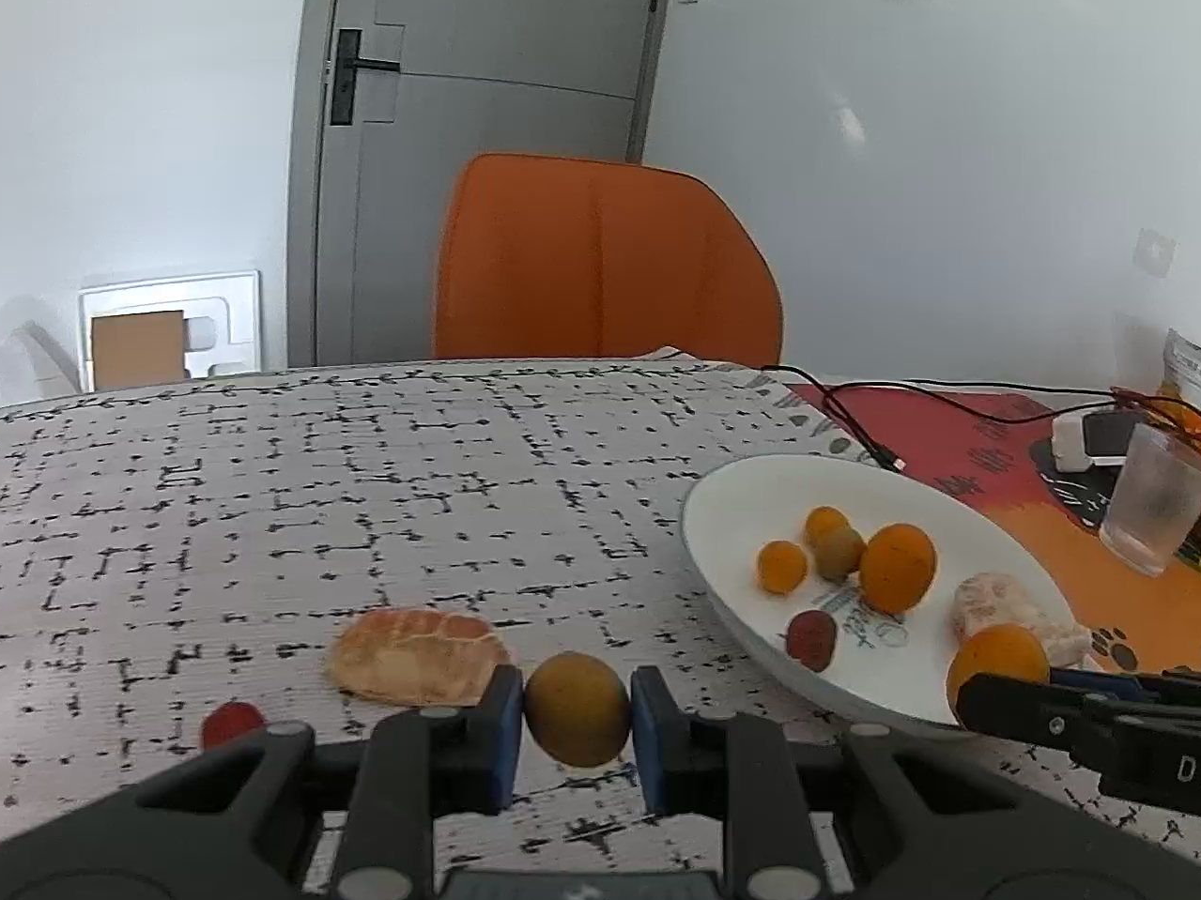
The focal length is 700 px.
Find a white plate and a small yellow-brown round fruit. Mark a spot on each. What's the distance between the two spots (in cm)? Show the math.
White plate: at (887, 671), depth ≈ 28.8 cm
Small yellow-brown round fruit: at (575, 696), depth ≈ 13.1 cm
Difference in the image plane ≈ 14.3 cm
Depth difference = 28.8 − 13.1 = 15.7 cm
Distance = √(difference in the image plane² + depth difference²) = √(14.3² + 15.7²) = 21.2 cm
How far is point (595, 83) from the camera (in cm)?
153.1
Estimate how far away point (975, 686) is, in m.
0.186
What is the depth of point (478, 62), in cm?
139.4
